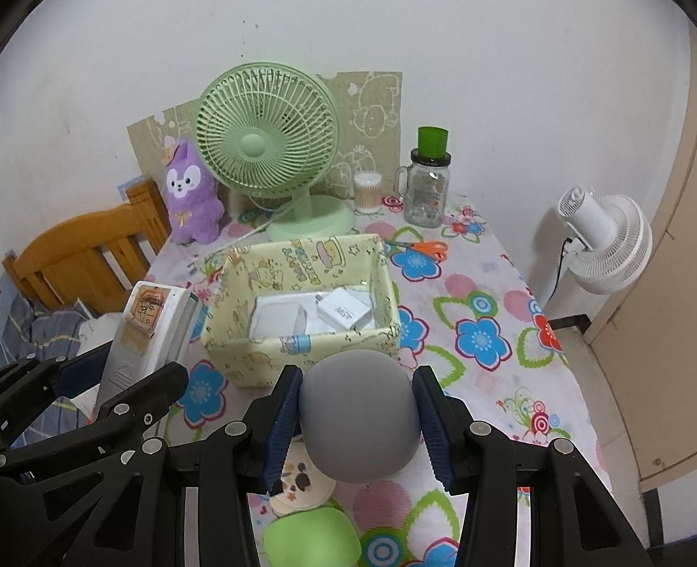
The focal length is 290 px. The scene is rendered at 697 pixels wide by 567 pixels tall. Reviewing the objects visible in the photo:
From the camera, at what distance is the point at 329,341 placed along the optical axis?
0.253 metres

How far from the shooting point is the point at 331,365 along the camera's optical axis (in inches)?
4.38

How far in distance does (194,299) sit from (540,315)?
0.440 meters

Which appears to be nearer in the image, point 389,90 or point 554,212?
point 389,90

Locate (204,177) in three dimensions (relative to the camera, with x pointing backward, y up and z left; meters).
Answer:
(-0.492, 0.210, 0.282)

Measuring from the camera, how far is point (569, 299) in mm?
1020

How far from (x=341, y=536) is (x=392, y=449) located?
0.668ft

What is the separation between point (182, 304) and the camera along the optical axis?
128mm

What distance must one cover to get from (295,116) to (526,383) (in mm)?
434

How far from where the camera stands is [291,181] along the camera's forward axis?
0.394m

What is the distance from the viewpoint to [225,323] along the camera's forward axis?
1.000ft

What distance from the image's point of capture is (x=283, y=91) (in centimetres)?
28.9

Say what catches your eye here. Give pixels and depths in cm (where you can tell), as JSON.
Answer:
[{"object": "grey dome", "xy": [358, 415], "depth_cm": 9.9}, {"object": "desk", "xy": [501, 307], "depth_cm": 38.6}, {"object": "fabric box", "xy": [303, 359]}]

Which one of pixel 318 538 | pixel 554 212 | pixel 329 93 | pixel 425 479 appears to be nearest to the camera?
pixel 318 538

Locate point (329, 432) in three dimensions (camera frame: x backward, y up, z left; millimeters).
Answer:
(-97, -55, 7)

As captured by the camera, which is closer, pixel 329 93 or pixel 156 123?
pixel 329 93

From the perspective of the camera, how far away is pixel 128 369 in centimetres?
11.0

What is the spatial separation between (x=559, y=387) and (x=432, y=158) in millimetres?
401
